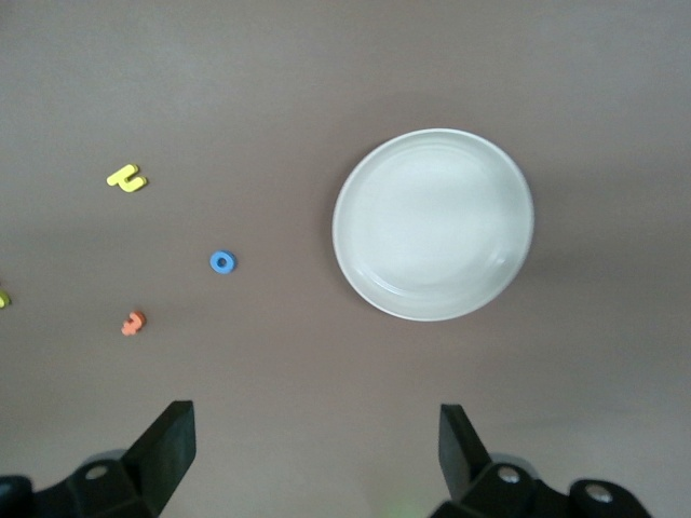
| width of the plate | 19.7 centimeters. |
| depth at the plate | 43.1 centimeters. |
